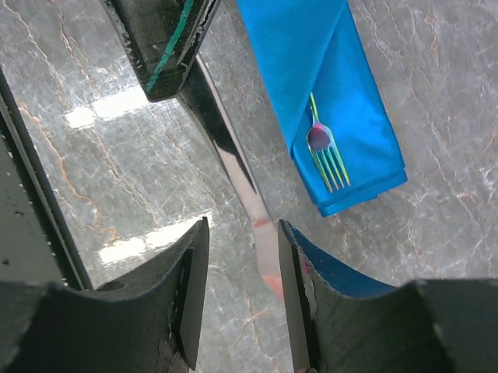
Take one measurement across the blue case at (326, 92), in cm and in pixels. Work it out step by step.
True size ≈ 9.0 cm
Opposite edges: (275, 111), (372, 76)
Apparent size = √((372 − 275)² + (111 − 76)²) = 103 px
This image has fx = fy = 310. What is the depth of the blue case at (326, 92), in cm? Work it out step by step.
Distance = focal length × true size / apparent size = 310 × 9.0 / 103 = 27.1 cm
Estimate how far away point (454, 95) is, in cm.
28.1
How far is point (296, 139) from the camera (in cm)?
27.2
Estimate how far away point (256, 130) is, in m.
0.28
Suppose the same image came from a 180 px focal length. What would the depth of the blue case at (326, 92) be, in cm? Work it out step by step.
Distance = focal length × true size / apparent size = 180 × 9.0 / 103 = 15.7 cm
